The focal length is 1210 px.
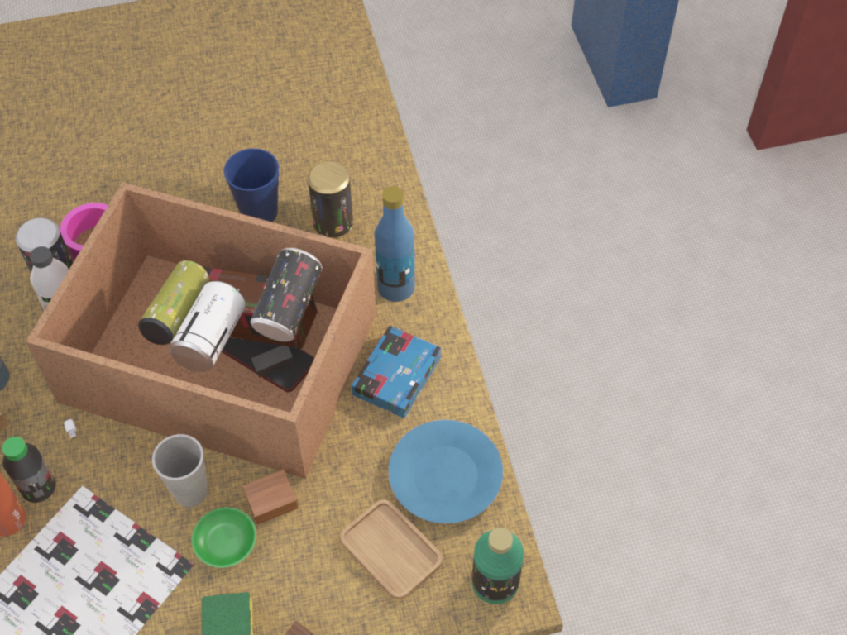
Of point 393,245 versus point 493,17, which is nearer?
point 393,245

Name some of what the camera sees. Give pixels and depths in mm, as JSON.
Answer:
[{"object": "can", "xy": [286, 294], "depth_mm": 1710}, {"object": "plug", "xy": [70, 428], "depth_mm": 1779}]

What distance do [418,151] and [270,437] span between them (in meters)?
1.791

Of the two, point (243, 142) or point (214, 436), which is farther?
point (243, 142)

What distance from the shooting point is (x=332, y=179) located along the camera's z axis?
1896 mm

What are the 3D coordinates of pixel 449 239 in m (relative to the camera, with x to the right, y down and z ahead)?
(0.068, -0.204, 3.171)

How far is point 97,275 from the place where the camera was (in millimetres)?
1807

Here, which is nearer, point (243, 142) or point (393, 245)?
point (393, 245)

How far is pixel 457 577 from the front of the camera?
5.455ft

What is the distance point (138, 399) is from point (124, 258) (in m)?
0.277

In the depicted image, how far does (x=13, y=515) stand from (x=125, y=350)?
1.032ft

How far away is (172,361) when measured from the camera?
185.2 centimetres

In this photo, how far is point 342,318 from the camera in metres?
1.703

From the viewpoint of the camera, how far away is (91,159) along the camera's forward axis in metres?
2.080

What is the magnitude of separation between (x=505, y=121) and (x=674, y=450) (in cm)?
109.0

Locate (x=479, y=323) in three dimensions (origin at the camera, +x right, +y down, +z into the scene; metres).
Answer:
(0.139, 0.015, 3.025)

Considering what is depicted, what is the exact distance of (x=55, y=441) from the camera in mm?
1780

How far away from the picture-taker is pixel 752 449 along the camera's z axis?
2830 mm
